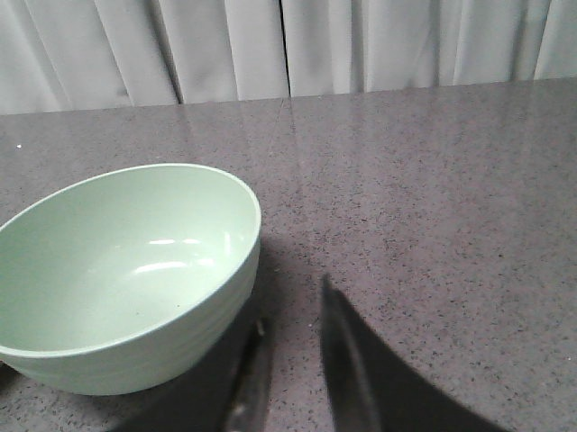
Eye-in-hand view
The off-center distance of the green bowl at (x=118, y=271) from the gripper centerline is 152 millimetres left.
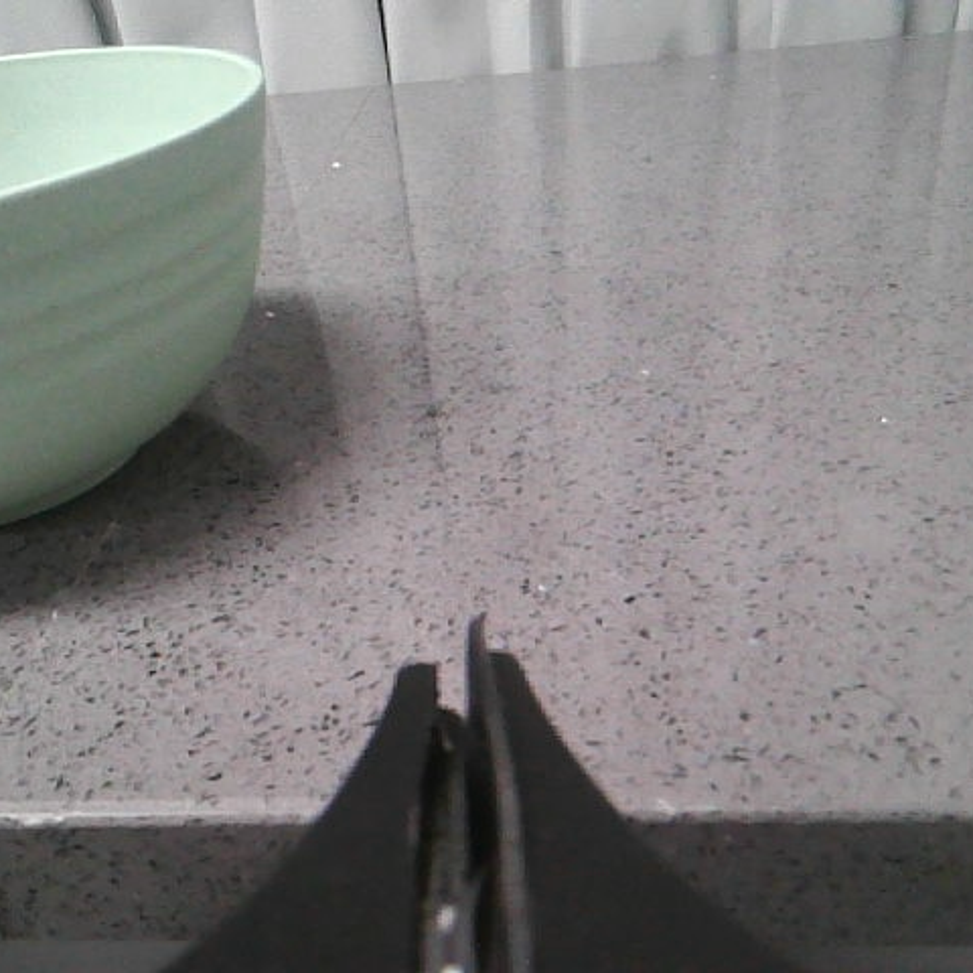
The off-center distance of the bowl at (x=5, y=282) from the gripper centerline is 90 millimetres left.
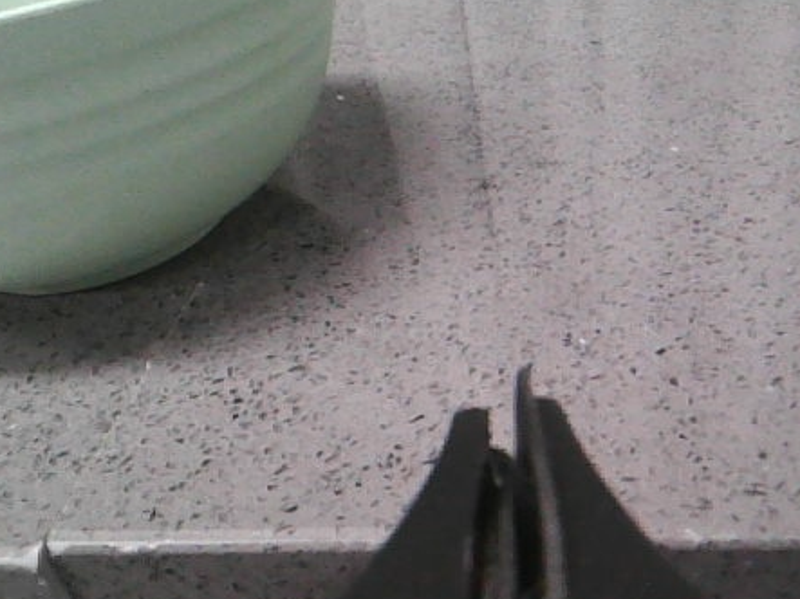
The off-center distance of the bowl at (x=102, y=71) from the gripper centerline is 91 millimetres left.
